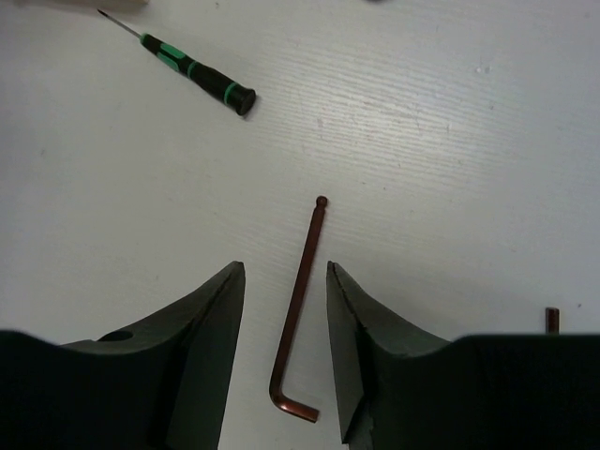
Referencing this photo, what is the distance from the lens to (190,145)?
0.274m

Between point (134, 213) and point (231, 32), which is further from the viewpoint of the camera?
point (134, 213)

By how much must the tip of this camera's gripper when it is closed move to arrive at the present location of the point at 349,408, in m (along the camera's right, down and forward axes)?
(0.017, 0.022, -0.070)

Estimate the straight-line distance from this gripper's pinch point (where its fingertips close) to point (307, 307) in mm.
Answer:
121

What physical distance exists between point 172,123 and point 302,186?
0.111 metres

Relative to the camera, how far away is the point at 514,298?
0.759ft

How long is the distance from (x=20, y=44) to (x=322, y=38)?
25.5 centimetres

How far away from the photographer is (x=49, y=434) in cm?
3.9

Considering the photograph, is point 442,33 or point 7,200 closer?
point 442,33

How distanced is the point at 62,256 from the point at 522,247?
352 millimetres

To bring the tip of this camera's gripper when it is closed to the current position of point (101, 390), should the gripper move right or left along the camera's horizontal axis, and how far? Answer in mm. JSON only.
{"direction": "left", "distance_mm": 20}

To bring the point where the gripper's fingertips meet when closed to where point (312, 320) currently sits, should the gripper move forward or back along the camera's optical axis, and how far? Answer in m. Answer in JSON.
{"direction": "forward", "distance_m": 0.114}

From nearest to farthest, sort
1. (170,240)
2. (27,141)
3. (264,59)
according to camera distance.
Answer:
(264,59) → (170,240) → (27,141)

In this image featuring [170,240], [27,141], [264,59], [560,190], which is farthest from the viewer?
[27,141]

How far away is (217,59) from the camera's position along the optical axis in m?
0.264

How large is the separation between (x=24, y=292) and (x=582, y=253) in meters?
0.431

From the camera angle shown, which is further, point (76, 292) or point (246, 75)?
point (76, 292)

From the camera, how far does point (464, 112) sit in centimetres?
22.9

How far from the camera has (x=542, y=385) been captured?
1.23 inches

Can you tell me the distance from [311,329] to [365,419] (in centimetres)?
20.2

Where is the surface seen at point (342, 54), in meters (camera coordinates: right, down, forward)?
(0.028, -0.117, 0.243)

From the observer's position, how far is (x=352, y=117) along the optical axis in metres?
0.245

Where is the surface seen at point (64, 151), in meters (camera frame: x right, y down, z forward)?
(-0.195, -0.066, 0.301)

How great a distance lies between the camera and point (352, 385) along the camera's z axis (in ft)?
0.245

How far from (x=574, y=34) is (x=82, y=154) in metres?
0.352

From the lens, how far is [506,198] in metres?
0.228

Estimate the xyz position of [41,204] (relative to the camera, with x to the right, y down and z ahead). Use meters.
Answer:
(-0.221, -0.022, 0.310)
